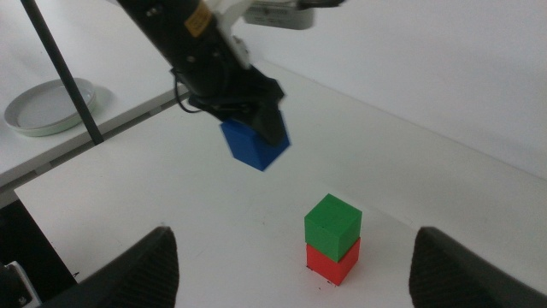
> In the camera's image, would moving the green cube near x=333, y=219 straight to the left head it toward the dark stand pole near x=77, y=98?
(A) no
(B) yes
B
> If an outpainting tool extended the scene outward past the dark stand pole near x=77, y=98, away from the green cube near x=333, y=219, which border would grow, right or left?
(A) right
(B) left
B
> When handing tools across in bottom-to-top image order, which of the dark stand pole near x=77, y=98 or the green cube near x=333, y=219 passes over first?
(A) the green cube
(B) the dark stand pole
A
